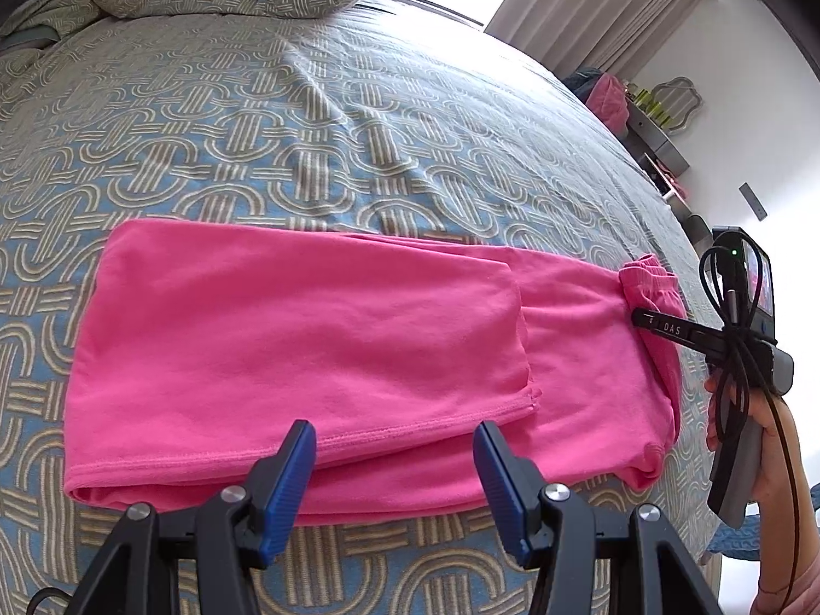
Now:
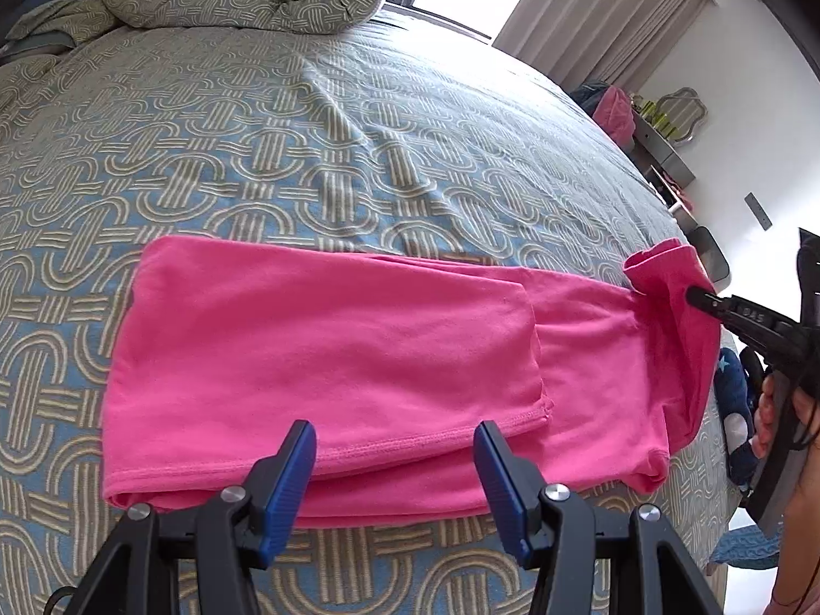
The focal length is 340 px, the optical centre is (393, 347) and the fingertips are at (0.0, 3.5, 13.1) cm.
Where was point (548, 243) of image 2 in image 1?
[537, 224]
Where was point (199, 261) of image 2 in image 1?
[163, 244]
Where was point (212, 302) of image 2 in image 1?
[175, 285]
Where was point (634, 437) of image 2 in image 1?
[629, 427]
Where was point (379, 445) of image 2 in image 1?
[346, 437]
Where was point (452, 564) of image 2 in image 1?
[431, 564]
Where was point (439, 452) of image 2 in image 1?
[413, 444]
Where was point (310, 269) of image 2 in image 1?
[279, 249]
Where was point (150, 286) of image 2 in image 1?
[112, 272]
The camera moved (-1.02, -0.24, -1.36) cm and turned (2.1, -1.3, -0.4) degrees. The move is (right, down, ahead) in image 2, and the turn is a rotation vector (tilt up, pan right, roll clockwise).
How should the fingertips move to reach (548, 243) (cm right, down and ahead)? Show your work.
In image 1: (537, 224)
Lens distortion: too large to triangulate
Depth: about 29.7 cm
Right of the camera: about 15.3 cm
Down from the camera: about -10.2 cm
From the fingertips = (right, down, depth) - fingertips = (15.3, -10.2, 29.7) - (0.0, 3.5, 13.1) = (15.3, -13.7, 16.6) cm
Between the fingers? no
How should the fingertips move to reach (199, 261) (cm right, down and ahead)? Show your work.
In image 1: (163, 244)
Lens distortion: too large to triangulate
Depth: about 15.5 cm
Right of the camera: about -10.3 cm
Down from the camera: about -4.5 cm
From the fingertips = (right, down, depth) - fingertips = (-10.3, -4.5, 15.5) - (0.0, 3.5, 13.1) = (-10.3, -8.0, 2.4) cm
Between the fingers? no
